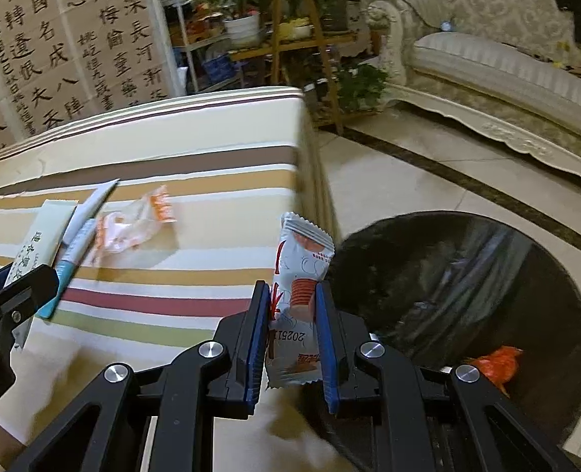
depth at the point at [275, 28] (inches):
40
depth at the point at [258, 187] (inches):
9
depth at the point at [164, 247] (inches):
8
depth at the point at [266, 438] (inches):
5
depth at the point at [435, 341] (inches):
11
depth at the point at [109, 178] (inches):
11
